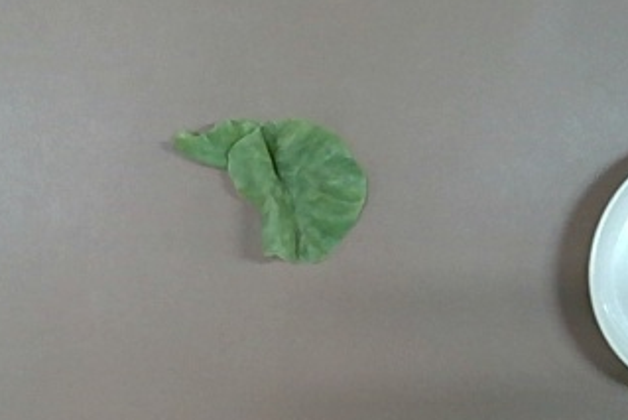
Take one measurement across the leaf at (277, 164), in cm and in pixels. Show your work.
True size ≈ 11.8 cm
Edges: (241, 120), (339, 241)
Apparent size = sqrt((339 - 241)^2 + (241 - 120)^2) = 156 px
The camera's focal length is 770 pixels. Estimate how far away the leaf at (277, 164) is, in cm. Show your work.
Depth = focal length * true size / apparent size = 770 * 11.8 / 156 = 58.2 cm
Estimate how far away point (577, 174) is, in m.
0.58
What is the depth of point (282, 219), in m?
0.58
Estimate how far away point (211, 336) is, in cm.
59.7
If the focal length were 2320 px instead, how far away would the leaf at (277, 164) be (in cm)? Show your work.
Depth = focal length * true size / apparent size = 2320 * 11.8 / 156 = 175.5 cm
